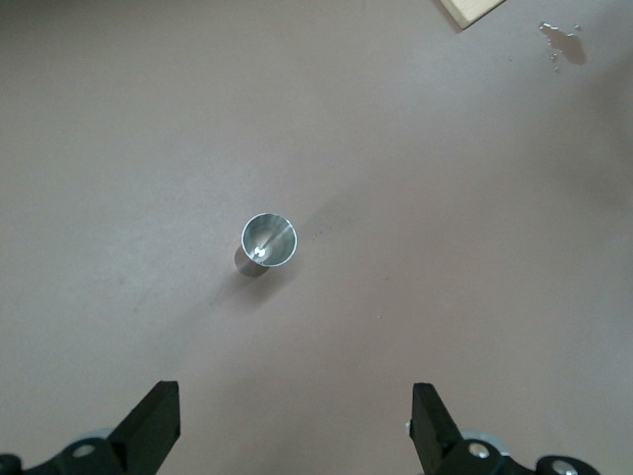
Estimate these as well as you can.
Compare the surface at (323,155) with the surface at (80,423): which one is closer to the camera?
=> the surface at (80,423)
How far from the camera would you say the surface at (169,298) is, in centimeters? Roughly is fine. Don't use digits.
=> forty-two centimetres
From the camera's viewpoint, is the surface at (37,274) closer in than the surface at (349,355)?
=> yes
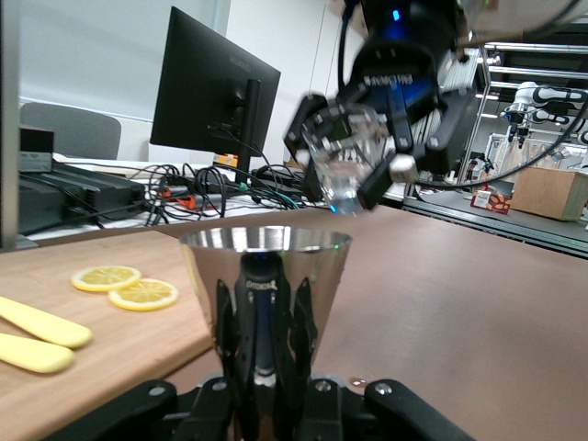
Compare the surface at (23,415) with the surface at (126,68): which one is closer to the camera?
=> the surface at (23,415)
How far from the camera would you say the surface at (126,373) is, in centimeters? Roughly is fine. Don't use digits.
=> twenty-three centimetres
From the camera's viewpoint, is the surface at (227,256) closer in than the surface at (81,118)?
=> yes
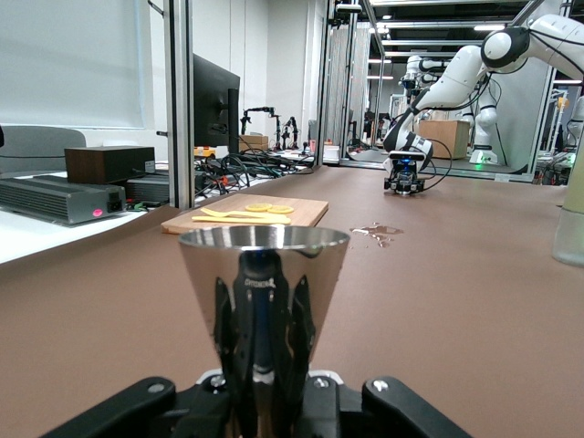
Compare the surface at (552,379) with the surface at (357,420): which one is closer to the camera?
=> the surface at (357,420)
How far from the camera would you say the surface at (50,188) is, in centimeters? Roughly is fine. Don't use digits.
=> sixty-five centimetres
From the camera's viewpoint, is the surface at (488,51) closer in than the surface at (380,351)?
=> no
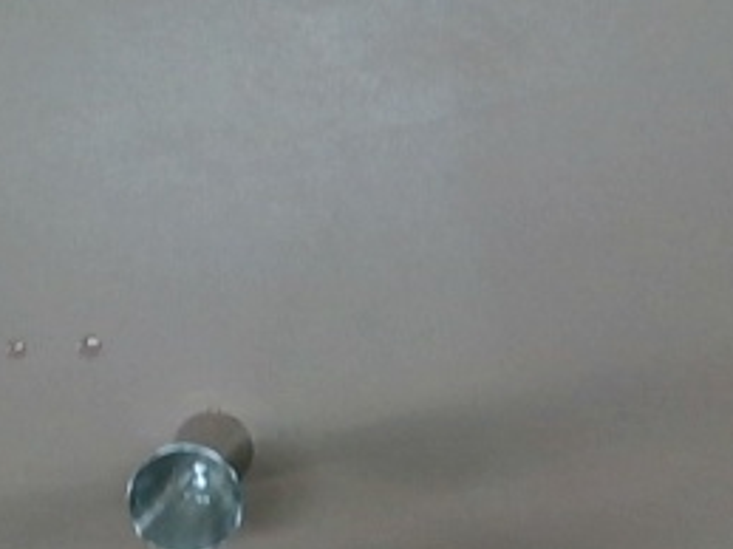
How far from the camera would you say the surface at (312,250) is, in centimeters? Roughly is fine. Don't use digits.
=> fifty-six centimetres
